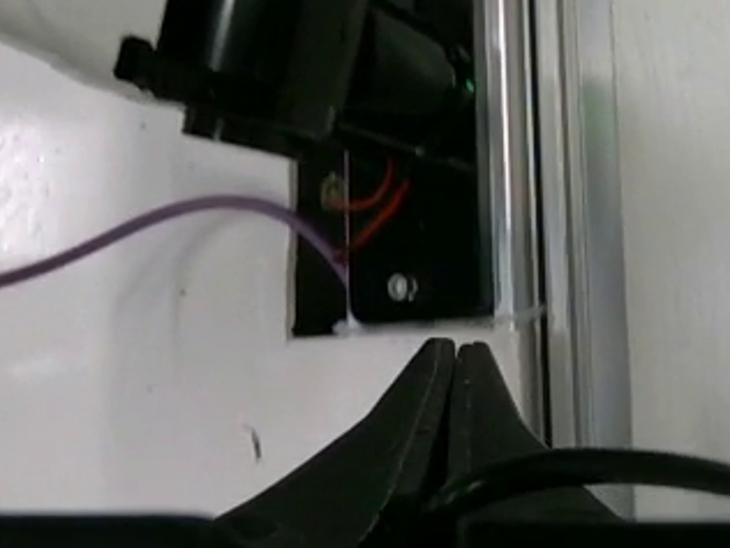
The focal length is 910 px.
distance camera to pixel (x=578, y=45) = 14.0 inches
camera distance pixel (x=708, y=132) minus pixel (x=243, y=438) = -5.5 inches
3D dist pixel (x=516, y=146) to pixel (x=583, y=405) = 4.2 inches
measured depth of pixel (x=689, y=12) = 12.6 inches
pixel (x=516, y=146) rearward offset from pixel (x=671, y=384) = 2.0 inches
